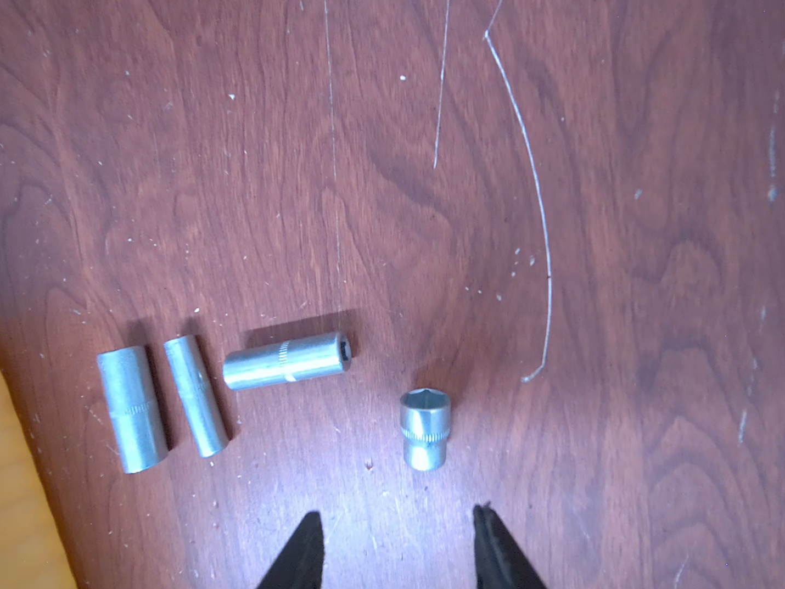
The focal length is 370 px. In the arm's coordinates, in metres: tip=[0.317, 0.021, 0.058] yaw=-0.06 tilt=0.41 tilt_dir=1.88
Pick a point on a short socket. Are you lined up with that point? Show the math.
Short socket: pixel (424, 437)
Spot straight below the gripper: (425, 472)
Error right in the picture: about -0.001 m
Error up in the picture: about 0.013 m
Picture right, in the arm's axes = (cos(yaw), sin(yaw)) = (cos(-0.06), sin(-0.06)) = (0.998, -0.060)
Picture up, in the arm's axes = (-sin(yaw), cos(yaw)) = (0.060, 0.998)
Move = error right * picture right + error up * picture up = -0.001 * (0.998, -0.060) + 0.013 * (0.060, 0.998) = (0.000, 0.013) m
Target = tip + move = (0.317, 0.021) + (0.000, 0.013) = (0.317, 0.034) m
Length of the move = sqrt(0.000^2 + 0.013^2) = 0.013 m
Lined up (within 0.02 m)? 0.013 < 0.02, so yes
